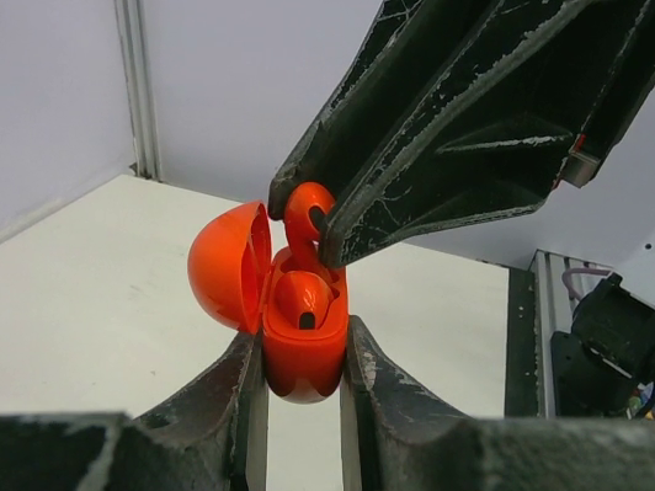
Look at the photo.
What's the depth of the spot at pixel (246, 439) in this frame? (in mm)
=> 86 millimetres
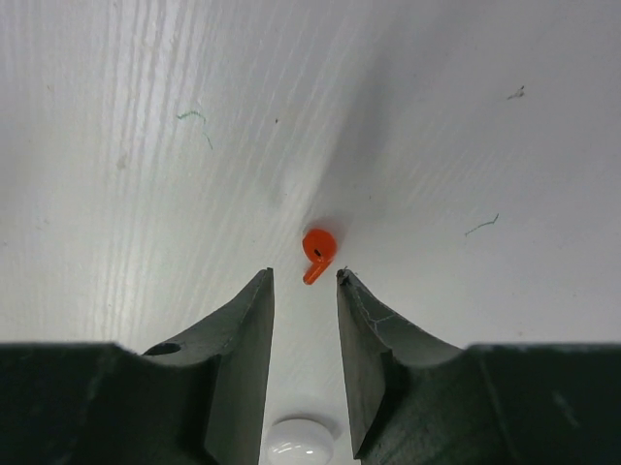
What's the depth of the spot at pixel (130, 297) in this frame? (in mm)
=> 203 millimetres
